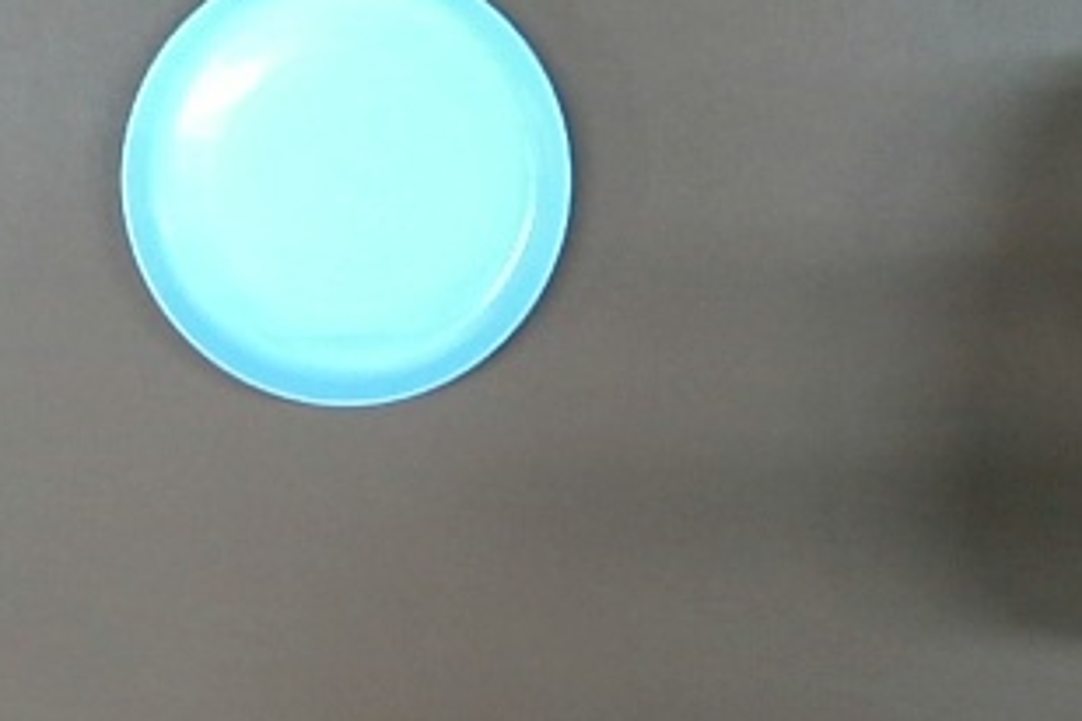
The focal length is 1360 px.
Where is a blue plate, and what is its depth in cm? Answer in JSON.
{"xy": [344, 145], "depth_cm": 56.6}
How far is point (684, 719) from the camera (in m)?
0.61
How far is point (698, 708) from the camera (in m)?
0.61
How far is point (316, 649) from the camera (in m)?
0.61
